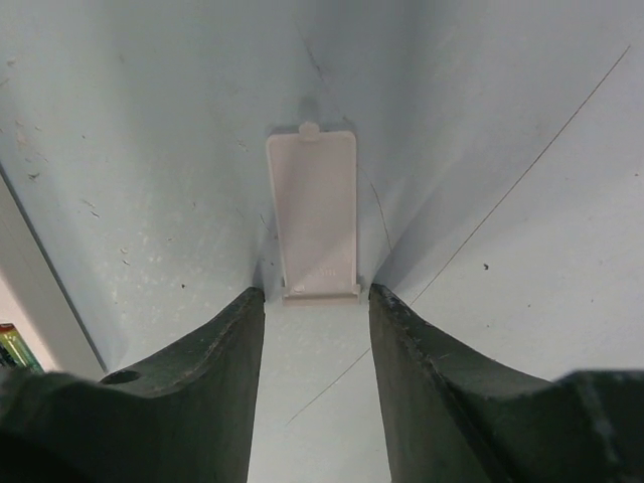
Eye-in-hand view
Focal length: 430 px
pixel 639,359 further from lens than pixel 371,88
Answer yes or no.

yes

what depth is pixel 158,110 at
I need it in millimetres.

110

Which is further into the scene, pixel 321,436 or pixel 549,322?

pixel 321,436

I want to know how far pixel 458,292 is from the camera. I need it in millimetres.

150

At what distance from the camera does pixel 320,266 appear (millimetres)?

142

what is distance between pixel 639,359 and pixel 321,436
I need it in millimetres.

141

